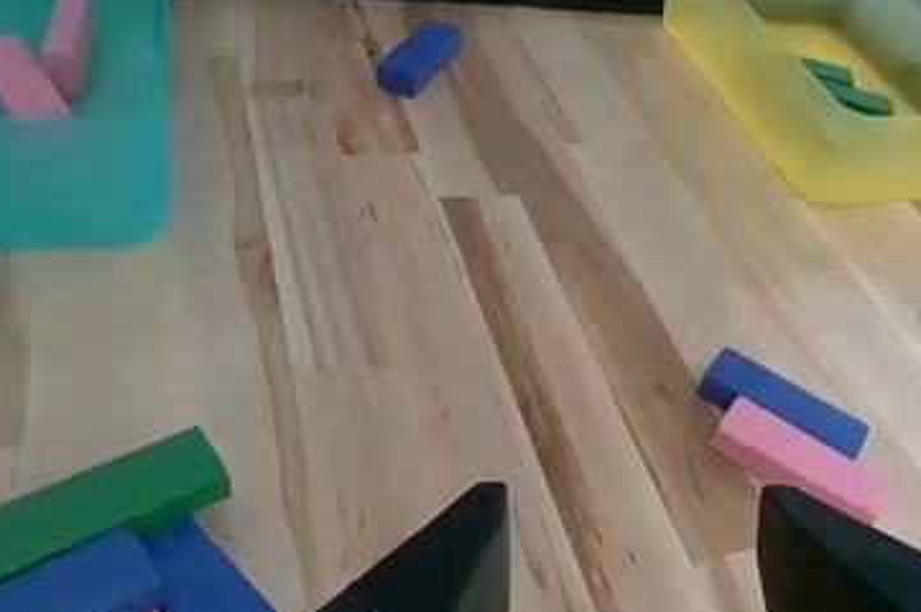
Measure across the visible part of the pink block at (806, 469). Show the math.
Actual size ≈ 7.4 cm
Opposite edges: (720, 421), (878, 509)
Apparent size = √((878 − 720)² + (509 − 421)²) = 181 px
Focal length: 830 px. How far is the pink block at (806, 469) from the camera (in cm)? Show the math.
Distance from the camera = focal length × actual size / apparent size = 830 × 7.4 / 181 = 33.9 cm
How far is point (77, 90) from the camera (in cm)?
42.2
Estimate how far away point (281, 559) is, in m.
0.283
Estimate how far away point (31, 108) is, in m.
0.381
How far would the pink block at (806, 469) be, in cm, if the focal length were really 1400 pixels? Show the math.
Distance from the camera = focal length × actual size / apparent size = 1400 × 7.4 / 181 = 57.2 cm
